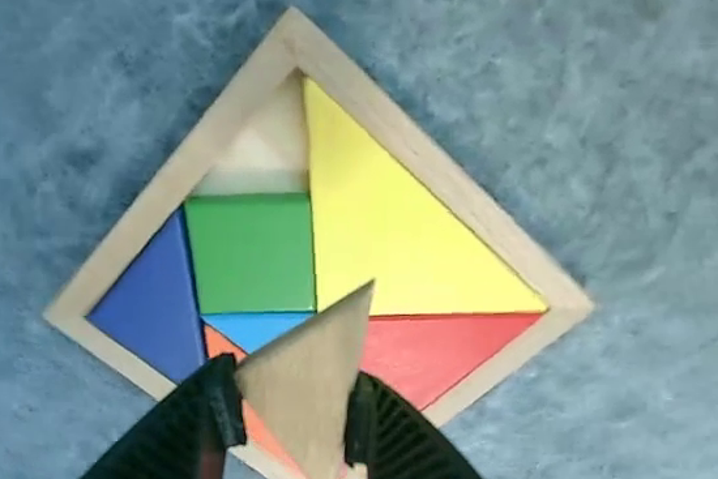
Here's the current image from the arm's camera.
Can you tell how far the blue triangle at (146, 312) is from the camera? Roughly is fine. ~7 in
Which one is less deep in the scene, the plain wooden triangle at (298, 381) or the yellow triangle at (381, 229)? the plain wooden triangle
